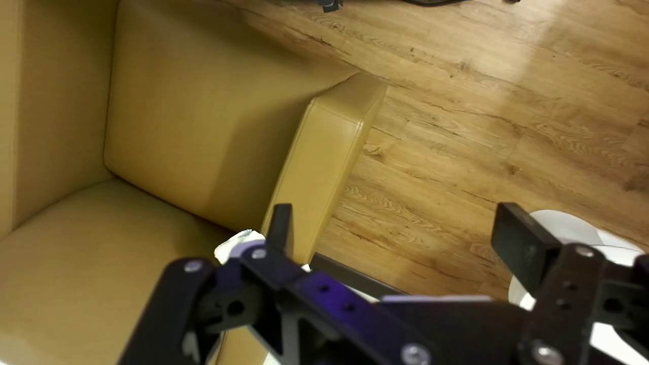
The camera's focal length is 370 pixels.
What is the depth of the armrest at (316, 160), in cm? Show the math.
Real span ~ 11.1 cm
Opposite edges: (290, 149), (347, 175)
Apparent span = sqrt((347 - 290)**2 + (175 - 149)**2) = 63 px
Depth = focal length * real span / apparent span = 370 * 11.1 / 63 = 65.2 cm
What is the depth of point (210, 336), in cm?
11.1
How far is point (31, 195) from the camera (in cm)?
87.1
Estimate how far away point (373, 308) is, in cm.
8.4
